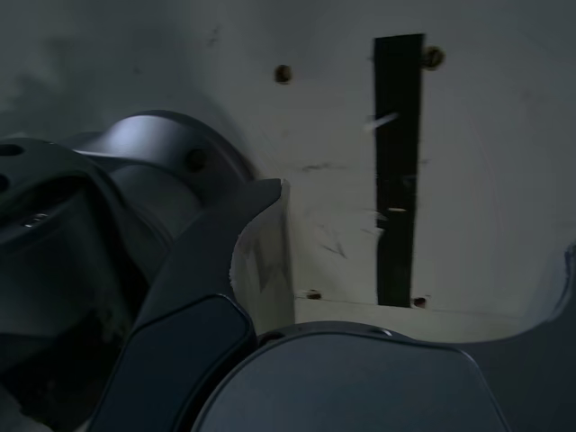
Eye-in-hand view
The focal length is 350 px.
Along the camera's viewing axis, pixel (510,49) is 13.7cm out.
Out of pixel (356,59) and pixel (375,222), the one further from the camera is pixel (375,222).
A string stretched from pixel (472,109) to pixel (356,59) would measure 5.5cm.
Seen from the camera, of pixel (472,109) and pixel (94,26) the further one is pixel (94,26).
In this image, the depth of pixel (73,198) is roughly 11.3cm.
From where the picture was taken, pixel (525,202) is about 16.6cm away.
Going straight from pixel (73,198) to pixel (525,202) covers 19.1cm.
